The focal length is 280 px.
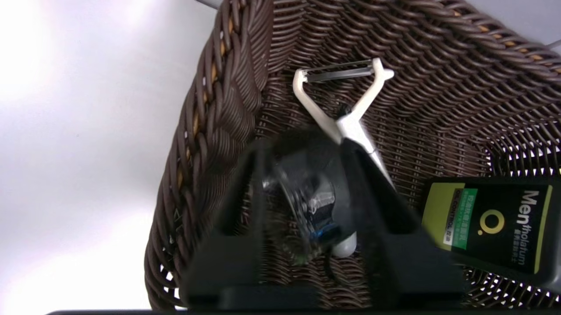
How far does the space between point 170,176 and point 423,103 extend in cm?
20.7

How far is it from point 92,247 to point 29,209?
1.95 inches

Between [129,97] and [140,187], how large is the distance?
0.229ft

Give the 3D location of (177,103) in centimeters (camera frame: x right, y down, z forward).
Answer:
(-8.0, -4.2, 22.6)

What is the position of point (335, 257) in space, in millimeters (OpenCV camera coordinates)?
(44, 76, 211)

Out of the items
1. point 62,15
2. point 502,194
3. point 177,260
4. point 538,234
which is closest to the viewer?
point 177,260

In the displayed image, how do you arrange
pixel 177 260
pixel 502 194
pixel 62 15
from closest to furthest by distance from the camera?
pixel 177 260 < pixel 502 194 < pixel 62 15

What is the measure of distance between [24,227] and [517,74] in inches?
13.55

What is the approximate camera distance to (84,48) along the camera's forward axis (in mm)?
214

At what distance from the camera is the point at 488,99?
208mm

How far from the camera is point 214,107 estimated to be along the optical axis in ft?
0.408

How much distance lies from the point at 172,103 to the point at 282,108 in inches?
3.46

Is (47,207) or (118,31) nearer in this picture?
(47,207)

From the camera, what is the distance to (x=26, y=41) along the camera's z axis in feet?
0.673

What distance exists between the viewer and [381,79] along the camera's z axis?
0.196 metres

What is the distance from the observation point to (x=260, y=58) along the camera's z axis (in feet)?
0.577

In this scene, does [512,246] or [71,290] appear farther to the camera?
[71,290]

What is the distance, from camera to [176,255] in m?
0.118

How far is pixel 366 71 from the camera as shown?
0.200m

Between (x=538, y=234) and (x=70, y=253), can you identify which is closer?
(x=538, y=234)

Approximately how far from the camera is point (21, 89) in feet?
0.659

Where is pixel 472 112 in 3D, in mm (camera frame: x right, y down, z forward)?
(158, -35, 227)

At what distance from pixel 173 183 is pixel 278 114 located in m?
0.126
